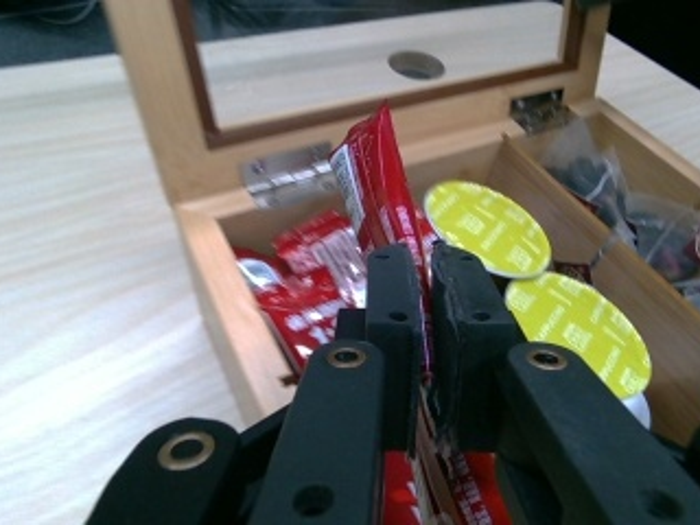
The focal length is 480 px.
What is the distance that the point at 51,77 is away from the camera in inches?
13.60

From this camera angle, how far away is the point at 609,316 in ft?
0.535

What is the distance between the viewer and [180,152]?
16.8cm

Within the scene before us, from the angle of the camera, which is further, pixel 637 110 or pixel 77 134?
pixel 637 110

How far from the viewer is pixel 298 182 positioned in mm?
187

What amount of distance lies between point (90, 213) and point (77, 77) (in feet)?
0.470

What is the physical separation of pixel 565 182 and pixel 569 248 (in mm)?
36

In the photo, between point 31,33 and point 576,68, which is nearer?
point 576,68

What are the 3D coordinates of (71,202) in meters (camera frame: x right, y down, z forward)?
(-0.153, -0.033, 0.270)

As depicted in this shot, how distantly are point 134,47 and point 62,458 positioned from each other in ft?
0.498

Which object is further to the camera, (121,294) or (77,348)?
(121,294)

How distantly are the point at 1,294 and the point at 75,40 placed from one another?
5.490 feet

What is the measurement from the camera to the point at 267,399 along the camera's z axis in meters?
0.130

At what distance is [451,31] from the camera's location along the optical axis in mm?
455

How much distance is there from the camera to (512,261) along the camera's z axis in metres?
0.168

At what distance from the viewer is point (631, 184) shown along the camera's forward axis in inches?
9.28

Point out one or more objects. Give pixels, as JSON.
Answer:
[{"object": "red packet", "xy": [370, 184]}]

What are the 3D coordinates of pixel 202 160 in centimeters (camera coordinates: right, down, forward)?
(-5.2, -3.6, 17.3)
